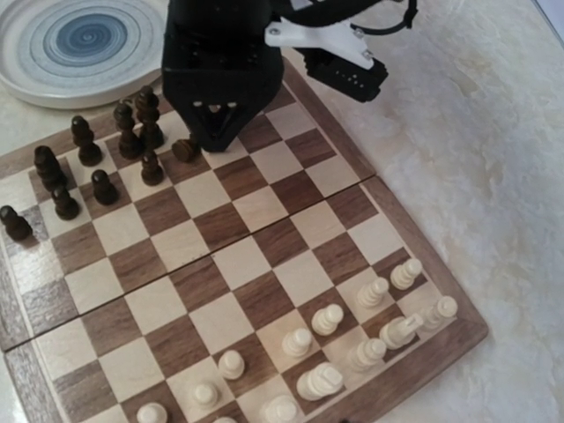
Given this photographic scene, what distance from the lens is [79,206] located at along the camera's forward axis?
295 mm

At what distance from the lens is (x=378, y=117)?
403mm

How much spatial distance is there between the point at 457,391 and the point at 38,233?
0.31 meters

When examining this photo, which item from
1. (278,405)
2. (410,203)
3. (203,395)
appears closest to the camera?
(278,405)

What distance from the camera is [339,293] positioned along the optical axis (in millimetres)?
292

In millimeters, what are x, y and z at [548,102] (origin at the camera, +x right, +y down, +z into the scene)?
(307, -124, 456)

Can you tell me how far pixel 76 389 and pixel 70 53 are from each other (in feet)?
0.97

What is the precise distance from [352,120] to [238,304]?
0.673 ft

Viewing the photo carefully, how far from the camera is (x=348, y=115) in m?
0.40

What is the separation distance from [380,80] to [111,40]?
260 mm

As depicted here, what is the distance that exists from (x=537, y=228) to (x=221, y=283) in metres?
0.28

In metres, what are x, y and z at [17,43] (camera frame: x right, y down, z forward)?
(-0.249, -0.161, 0.378)

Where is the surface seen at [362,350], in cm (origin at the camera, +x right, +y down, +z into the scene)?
(4.9, 7.9, 24.9)

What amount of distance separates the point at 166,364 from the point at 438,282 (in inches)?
7.50

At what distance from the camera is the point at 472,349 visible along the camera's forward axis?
0.31 metres

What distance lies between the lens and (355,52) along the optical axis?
0.27 metres

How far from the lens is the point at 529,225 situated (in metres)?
0.37

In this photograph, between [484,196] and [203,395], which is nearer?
[203,395]

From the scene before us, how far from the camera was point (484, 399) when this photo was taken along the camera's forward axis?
0.965 ft

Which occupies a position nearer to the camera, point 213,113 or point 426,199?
point 213,113

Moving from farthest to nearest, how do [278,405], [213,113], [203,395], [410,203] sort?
[410,203] > [213,113] > [203,395] > [278,405]

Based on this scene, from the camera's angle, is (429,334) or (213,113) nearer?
(429,334)

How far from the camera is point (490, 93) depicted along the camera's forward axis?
1.459ft
